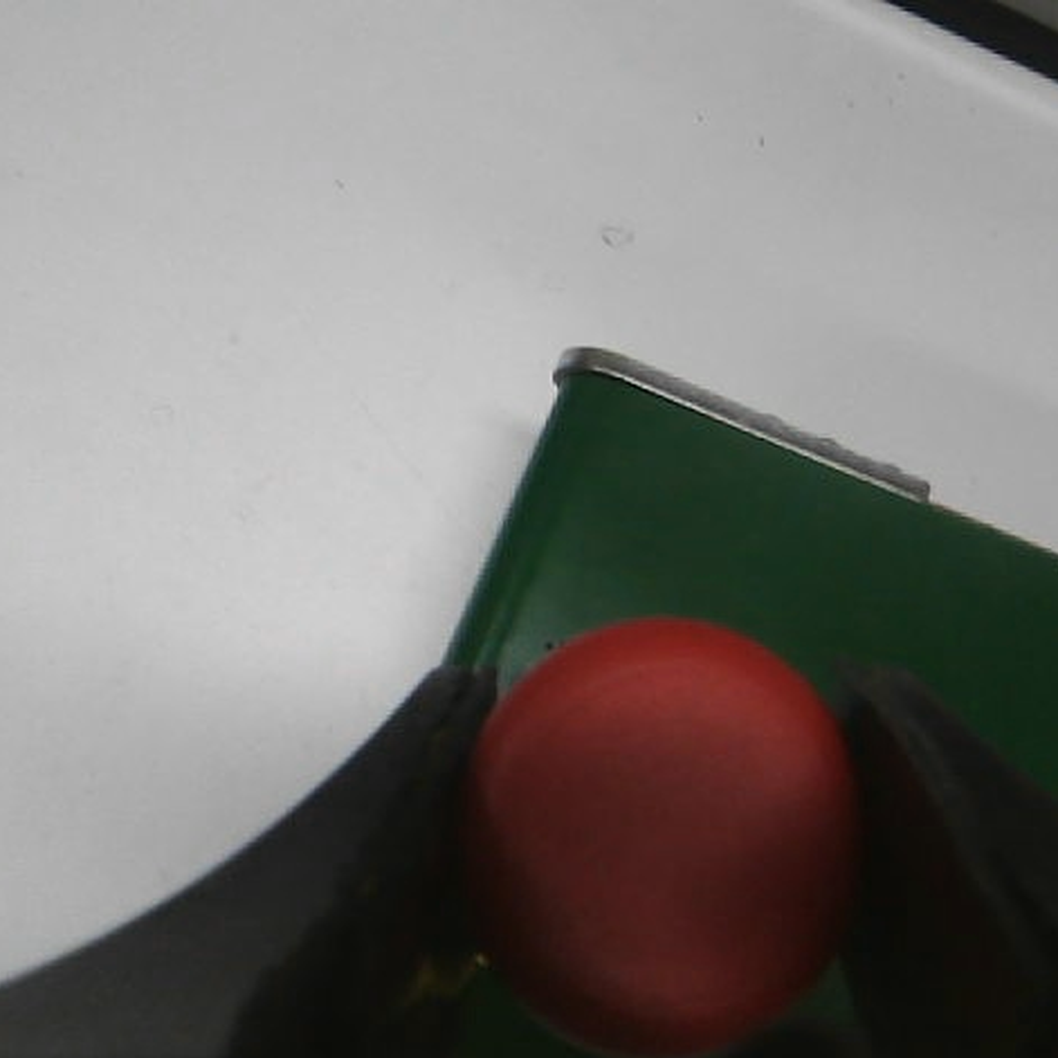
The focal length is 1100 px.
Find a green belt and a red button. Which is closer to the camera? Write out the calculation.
Green belt: at (836, 607), depth ≈ 21.9 cm
Red button: at (668, 834), depth ≈ 9.9 cm
Depths: 9.9 < 21.9
Closer: red button
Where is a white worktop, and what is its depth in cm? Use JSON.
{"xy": [230, 338], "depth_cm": 27.7}
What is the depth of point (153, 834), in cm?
24.5
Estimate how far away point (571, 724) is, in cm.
10.2
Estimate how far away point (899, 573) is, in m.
0.22
